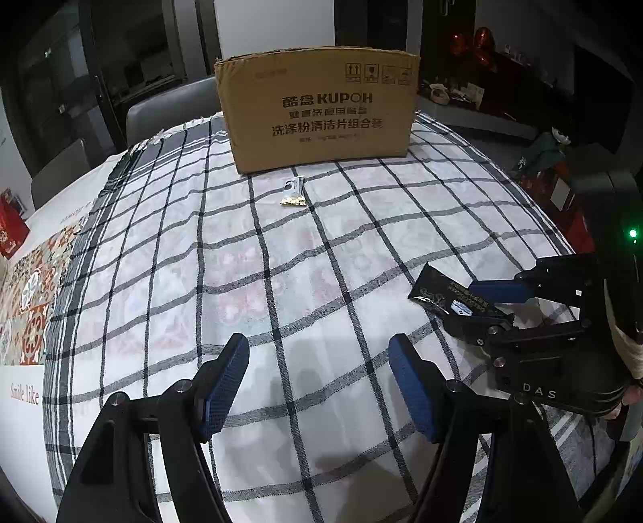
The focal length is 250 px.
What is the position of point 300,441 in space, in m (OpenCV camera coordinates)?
(-0.011, 0.105, 0.128)

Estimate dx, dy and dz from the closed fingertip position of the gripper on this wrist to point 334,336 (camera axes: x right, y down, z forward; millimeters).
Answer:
(12, 9, 40)

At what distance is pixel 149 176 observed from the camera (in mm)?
333

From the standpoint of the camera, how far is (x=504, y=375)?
88 millimetres

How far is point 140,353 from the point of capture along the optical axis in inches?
6.32

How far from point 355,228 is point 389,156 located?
0.533ft

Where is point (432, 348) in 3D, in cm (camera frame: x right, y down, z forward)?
(8.2, 5.4, 16.0)

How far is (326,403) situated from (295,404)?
0.020 metres

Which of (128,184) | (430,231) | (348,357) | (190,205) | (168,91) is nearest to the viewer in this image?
(348,357)

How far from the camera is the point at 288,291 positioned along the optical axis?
0.630ft

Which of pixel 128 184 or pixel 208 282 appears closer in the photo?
pixel 208 282

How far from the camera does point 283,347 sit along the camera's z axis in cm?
16.6

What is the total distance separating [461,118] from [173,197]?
8.400 ft

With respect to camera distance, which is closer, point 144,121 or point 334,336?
point 334,336

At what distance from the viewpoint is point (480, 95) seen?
158.7cm

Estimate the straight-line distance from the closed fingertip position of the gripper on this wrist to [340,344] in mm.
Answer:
41

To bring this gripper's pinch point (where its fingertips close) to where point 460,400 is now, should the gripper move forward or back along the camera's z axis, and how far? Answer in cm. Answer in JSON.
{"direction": "back", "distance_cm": 6.5}

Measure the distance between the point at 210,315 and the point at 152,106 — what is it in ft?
2.269

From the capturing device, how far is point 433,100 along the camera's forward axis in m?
1.617

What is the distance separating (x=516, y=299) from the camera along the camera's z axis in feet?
0.460

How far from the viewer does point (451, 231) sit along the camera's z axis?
22.6 centimetres

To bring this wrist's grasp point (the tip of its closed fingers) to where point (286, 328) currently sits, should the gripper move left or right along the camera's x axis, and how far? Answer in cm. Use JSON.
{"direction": "left", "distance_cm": 2.3}

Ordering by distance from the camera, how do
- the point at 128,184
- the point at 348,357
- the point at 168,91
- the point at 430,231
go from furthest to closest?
the point at 168,91 → the point at 128,184 → the point at 430,231 → the point at 348,357

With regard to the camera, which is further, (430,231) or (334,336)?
(430,231)

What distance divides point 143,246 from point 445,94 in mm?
2429

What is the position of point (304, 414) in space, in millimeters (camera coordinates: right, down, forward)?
(-9, 89, 139)

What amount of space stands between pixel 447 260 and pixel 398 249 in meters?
0.048
